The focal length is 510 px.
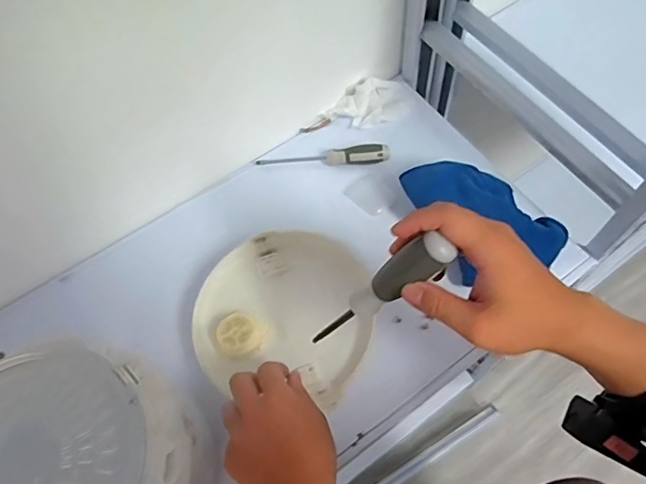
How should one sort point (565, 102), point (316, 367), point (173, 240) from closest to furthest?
point (316, 367) < point (565, 102) < point (173, 240)

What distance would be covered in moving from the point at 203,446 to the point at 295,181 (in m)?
0.375

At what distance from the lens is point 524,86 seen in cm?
66.8

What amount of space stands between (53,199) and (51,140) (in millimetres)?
75

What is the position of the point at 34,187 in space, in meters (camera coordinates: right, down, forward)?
(-0.363, -0.068, 0.666)

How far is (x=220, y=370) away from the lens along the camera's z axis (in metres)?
0.583

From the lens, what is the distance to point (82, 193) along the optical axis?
0.707 metres

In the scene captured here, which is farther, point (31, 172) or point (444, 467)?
point (444, 467)

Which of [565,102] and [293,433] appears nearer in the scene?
[293,433]

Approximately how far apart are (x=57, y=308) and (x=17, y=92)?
26.8cm

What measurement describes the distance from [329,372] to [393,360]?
139 mm

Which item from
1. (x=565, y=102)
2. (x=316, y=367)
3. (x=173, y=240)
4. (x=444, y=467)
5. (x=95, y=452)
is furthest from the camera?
(x=444, y=467)

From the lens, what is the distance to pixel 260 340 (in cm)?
58.7

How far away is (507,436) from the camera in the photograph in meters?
1.382

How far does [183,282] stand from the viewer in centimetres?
67.9

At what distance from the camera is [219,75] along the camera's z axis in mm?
746

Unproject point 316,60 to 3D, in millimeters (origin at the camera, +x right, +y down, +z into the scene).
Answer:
(-9, -264, 744)

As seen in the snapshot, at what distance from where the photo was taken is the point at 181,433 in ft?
1.493

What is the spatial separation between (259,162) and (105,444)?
1.456ft

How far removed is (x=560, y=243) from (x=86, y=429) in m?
0.530

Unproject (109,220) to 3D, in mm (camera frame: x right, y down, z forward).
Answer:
(-297, -30, 732)

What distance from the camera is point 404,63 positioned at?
2.574 feet

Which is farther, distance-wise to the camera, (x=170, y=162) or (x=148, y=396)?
(x=170, y=162)
